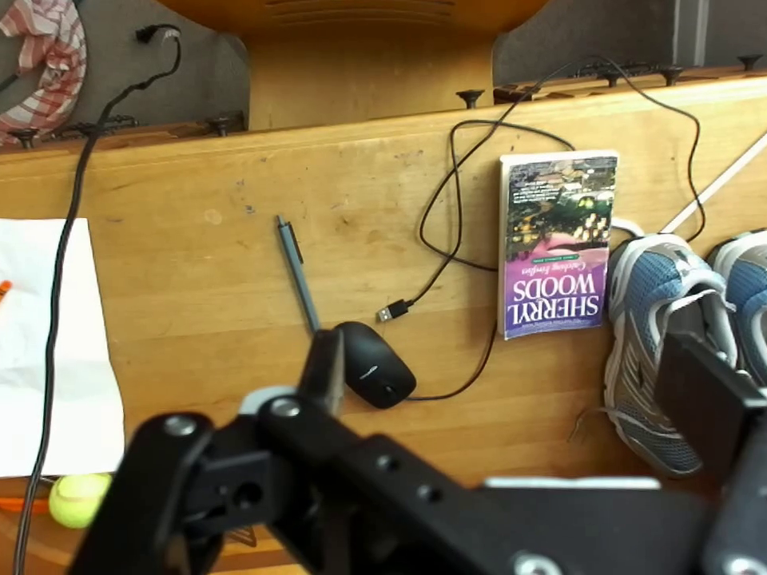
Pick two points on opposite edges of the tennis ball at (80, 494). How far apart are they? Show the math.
True size: about 5.5 cm
Edges: (80, 474), (80, 529)
Size in the image = 529 - 474 = 55 px
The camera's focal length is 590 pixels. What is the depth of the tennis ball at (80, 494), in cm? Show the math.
Distance = focal length * true size / size in the image = 590 * 5.5 / 55 = 59.0 cm
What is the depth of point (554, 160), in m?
0.508
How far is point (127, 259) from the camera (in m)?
0.562
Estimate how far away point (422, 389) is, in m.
0.626
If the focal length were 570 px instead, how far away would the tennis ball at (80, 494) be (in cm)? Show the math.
Distance = focal length * true size / size in the image = 570 * 5.5 / 55 = 57.0 cm
